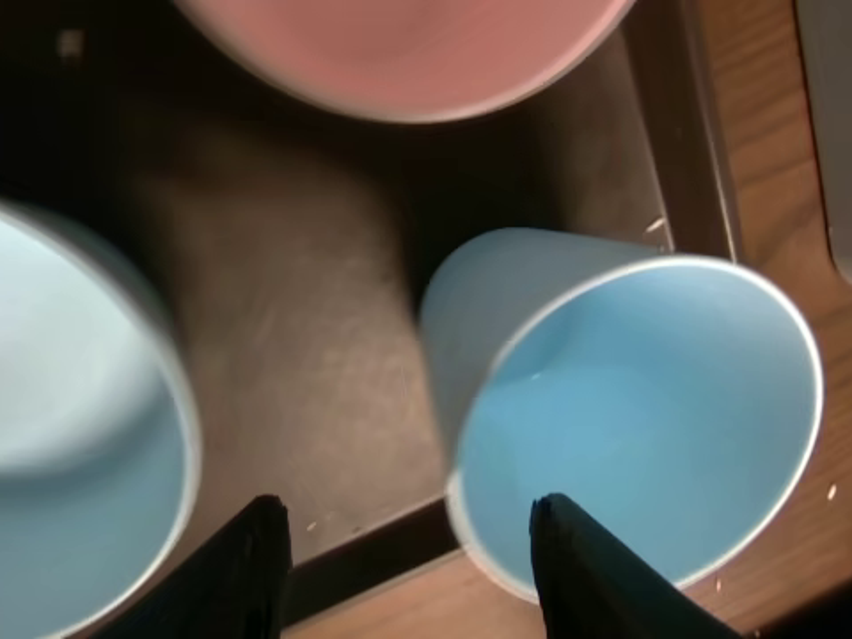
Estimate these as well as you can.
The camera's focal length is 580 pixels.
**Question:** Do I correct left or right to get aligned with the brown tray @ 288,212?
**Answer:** left

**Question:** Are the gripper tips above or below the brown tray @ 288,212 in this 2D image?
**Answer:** below

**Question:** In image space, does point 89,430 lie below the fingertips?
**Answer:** no

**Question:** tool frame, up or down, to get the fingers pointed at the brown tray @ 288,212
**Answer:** up

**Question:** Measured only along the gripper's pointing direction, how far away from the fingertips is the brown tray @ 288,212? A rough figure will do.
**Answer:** roughly 9 cm

